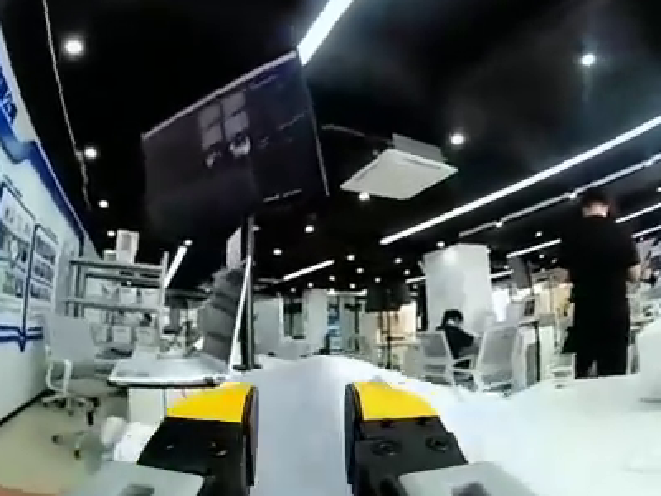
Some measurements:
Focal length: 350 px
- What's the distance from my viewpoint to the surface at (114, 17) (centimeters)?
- approx. 171.0cm
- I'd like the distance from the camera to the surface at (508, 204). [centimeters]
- approx. 480.3cm
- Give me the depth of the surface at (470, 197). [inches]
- approx. 180.5in
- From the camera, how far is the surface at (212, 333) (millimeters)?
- approx. 837mm
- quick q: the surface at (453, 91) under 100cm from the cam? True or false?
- false
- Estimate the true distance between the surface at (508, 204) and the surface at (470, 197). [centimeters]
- approx. 78.7cm
